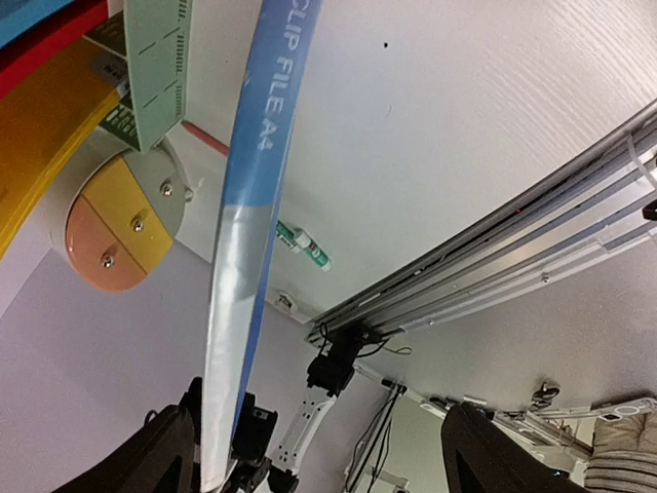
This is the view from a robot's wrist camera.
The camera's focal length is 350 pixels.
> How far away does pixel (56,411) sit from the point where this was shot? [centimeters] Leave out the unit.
65.9
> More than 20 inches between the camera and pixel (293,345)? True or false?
True
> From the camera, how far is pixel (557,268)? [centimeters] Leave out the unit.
32.9
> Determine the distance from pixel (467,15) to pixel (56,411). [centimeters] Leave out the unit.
107.7
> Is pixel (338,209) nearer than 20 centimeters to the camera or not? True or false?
False
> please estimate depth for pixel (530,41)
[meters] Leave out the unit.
0.191
